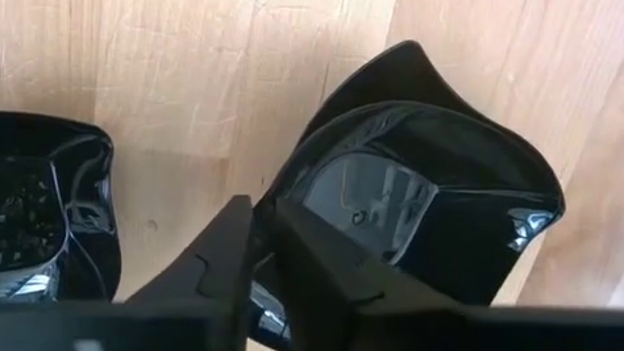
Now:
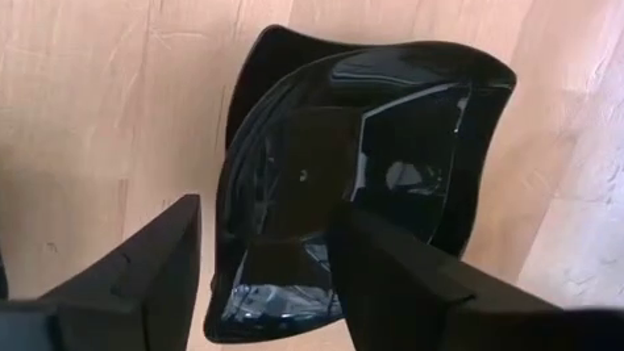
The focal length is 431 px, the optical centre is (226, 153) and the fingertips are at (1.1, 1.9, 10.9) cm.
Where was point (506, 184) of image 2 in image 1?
[622, 165]
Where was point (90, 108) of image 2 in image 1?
[195, 86]
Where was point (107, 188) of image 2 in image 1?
[208, 167]
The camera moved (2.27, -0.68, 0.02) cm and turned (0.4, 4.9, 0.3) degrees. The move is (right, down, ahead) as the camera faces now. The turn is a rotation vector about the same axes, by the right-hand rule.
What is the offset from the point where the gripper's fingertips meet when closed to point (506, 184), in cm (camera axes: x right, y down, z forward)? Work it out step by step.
In image 1: (622, 165)
Lens distortion: small
Corrected for the turn = (622, 165) rotated by (-0.4, -4.9, -0.3) degrees = (559, 165)
Parallax in x = 559 - 506 = 53 px
Pixels from centre = 559 - 226 = 333 px
Depth = (focal length × move right - pixels from centre × move ahead) / parallax = (431 × 2.27 - 333 × 0.02) / 53 = (978.37 - 6.66) / 53 = 971.71 / 53 = 18.3 cm
Right of the camera = (x - centre x) × depth / focal length = (506 - 226) × 18.3 / 431 = 11.9 cm
Down from the camera = (y - centre y) × depth / focal length = (184 - 153) × 18.3 / 431 = 1.3 cm
From the fingertips = (right, down, depth) - fingertips = (11.9, 1.3, 18.3) - (1.1, 1.9, 10.9) = (10.8, -0.6, 7.4) cm
Is that point where the fingertips would close? no
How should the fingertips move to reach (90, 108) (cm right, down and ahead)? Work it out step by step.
In image 1: (195, 86)
Lens distortion: small
Corrected for the turn = (195, 86) rotated by (-0.4, -4.9, -0.3) degrees = (157, 89)
Parallax in x = 157 - 90 = 67 px
Pixels from centre = 157 - 226 = -69 px
Depth = (focal length × move right - pixels from centre × move ahead) / parallax = (431 × 2.27 - (-69) × 0.02) / 67 = (978.37 - (-1.38)) / 67 = 979.75 / 67 = 14.6 cm
Right of the camera = (x - centre x) × depth / focal length = (90 - 226) × 14.6 / 431 = -4.6 cm
Down from the camera = (y - centre y) × depth / focal length = (108 - 153) × 14.6 / 431 = -1.5 cm
From the fingertips = (right, down, depth) - fingertips = (-4.6, -1.5, 14.6) - (1.1, 1.9, 10.9) = (-5.7, -3.4, 3.7) cm
Is that point where the fingertips would close? no
